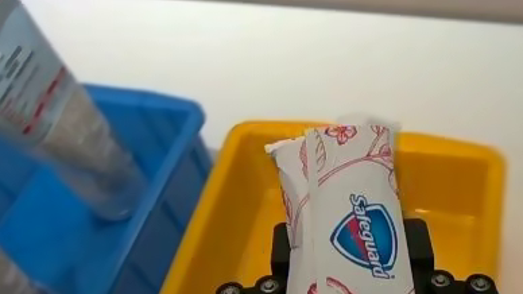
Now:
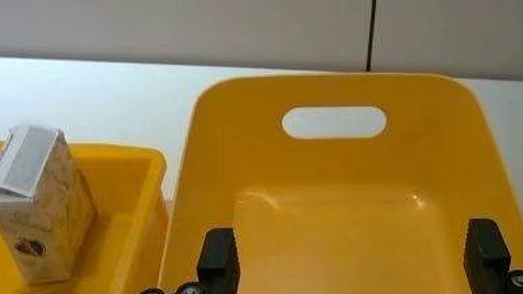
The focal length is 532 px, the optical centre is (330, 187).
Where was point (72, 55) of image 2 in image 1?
[335, 10]
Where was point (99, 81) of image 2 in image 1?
[369, 42]
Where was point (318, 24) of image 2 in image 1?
out of view
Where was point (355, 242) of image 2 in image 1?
out of view
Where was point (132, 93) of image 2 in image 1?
[409, 58]
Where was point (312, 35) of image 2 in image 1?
out of view
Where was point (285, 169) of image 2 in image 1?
out of view
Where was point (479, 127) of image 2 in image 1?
out of view
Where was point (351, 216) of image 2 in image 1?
out of view
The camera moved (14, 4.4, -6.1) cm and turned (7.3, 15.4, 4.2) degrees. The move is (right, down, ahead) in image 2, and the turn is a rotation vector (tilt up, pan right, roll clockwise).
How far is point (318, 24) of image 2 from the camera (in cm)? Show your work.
In image 1: out of view, so can't triangulate
Depth by eye ≈ 54.9 cm
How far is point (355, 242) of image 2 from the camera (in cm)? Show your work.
In image 1: out of view, so can't triangulate
Depth by eye ≈ 43.5 cm
